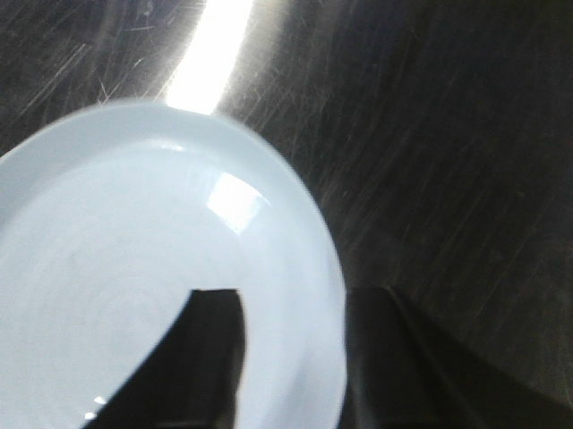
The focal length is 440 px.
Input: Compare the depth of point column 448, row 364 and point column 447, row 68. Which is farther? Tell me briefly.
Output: Probably point column 447, row 68.
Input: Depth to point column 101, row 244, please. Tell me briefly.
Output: The camera is 8.2 inches from point column 101, row 244.
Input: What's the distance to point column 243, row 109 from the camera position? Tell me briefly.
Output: I'd say 8.9 inches.
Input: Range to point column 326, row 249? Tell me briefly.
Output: Approximately 7.8 inches.
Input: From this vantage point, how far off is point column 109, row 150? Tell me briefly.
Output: That's 8.5 inches.
